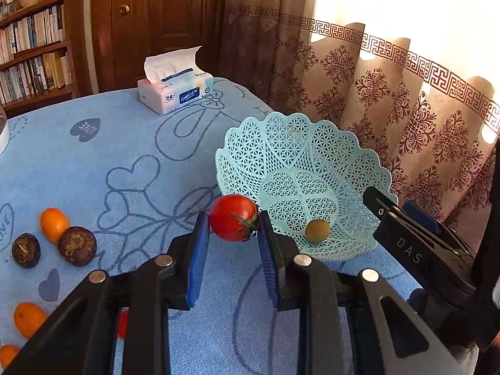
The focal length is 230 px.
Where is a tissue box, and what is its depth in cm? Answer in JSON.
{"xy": [193, 86], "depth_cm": 40.4}
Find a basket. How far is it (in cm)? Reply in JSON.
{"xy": [303, 170], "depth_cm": 30.3}
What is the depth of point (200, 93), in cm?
42.5
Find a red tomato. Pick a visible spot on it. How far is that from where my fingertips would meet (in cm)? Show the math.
Where the fingertips would meet: at (232, 218), depth ≈ 13.1 cm
Red tomato: at (234, 213), depth ≈ 11.3 cm
Forward = object depth - fingertip depth = 11.3 - 13.1 = -1.8 cm
Right of the fingertips ≈ 0.1 cm
Down from the fingertips ≈ -0.8 cm
Distance = sqrt(forward^2 + right^2 + down^2) = sqrt((-1.8)^2 + 0.1^2 + (-0.8)^2) = 2.0 cm
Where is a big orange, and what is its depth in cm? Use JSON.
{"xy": [53, 223], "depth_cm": 16.9}
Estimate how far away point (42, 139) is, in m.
0.298
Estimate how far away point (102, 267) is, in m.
0.174
